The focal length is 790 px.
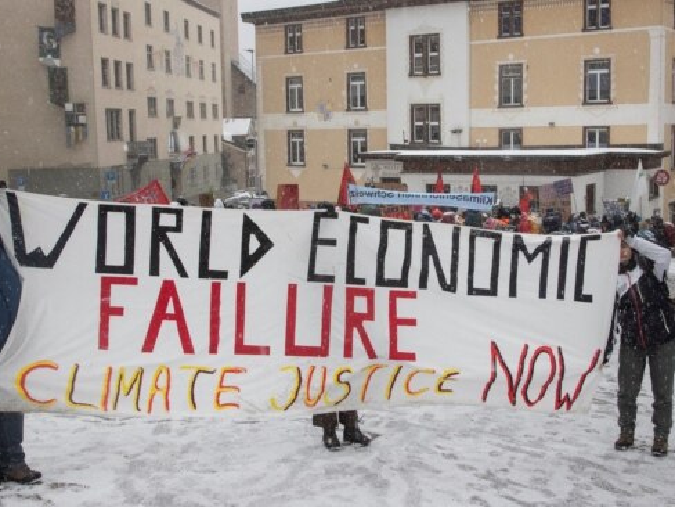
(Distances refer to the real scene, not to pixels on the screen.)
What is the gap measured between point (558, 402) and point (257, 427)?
248 centimetres

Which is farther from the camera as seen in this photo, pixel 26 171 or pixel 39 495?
pixel 26 171

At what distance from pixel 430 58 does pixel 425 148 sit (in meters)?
4.14

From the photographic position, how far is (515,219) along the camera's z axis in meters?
16.7

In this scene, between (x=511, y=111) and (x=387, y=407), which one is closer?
(x=387, y=407)

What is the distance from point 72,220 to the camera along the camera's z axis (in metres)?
5.42

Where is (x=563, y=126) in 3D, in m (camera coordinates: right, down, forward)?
(9.73, -5.44, 33.66)

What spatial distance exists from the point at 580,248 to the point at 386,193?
705 centimetres

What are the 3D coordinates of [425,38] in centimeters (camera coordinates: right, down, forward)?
(405, -990, 3621)

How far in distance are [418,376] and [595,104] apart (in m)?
30.0

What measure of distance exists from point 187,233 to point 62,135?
41.6 metres

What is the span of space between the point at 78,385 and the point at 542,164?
2349cm

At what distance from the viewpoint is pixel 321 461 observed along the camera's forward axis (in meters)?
5.71

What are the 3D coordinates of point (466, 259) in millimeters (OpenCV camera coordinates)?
(942, 45, 5717)

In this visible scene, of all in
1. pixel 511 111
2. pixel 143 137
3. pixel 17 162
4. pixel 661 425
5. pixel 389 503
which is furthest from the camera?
pixel 143 137

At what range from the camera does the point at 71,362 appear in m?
5.31

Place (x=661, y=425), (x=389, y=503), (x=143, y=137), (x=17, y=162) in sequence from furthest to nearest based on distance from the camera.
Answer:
(x=143, y=137), (x=17, y=162), (x=661, y=425), (x=389, y=503)

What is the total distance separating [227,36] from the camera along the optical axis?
2776 inches

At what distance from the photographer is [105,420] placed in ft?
22.3

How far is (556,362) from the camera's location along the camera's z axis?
5.62 metres

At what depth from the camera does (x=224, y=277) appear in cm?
550

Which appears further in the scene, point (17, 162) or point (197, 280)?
point (17, 162)

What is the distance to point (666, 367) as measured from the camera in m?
5.82
